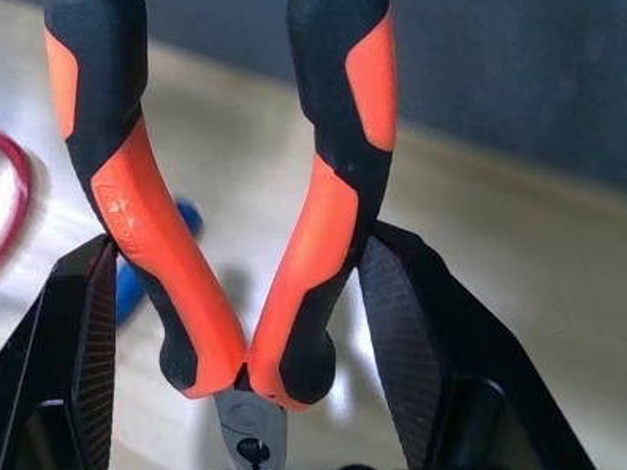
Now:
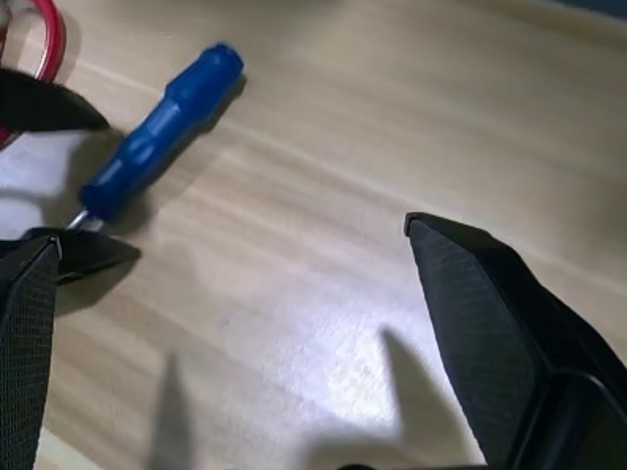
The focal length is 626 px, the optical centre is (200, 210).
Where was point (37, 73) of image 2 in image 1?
[9, 213]
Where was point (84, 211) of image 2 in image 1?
hidden
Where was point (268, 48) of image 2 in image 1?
[221, 191]
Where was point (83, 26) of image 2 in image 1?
[50, 166]
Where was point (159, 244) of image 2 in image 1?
[131, 383]
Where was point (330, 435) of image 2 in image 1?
out of view
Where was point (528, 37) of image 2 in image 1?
[450, 181]
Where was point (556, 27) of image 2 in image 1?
[474, 172]
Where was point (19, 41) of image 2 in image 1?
out of view
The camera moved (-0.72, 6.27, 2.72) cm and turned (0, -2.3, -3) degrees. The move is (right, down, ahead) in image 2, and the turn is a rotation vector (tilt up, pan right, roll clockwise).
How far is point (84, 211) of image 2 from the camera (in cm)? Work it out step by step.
Same point in image 1: hidden, so can't triangulate
Depth ~ 26.1 cm
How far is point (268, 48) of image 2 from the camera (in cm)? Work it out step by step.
Same point in image 1: (221, 191)
Lens distortion: small
Corrected for the turn = (221, 191) rotated by (0, 2.3, 3) degrees = (247, 193)
Disparity in y = 193 - 48 = 145 px
Pixels from centre = 193 - 210 = -17 px
Depth = (focal length * move down - pixels from centre * move ahead) / disparity = (626 * 6.27 - (-17) * 2.72) / 145 = (3925.02 - (-46.24)) / 145 = 3971.26 / 145 = 27.4 cm
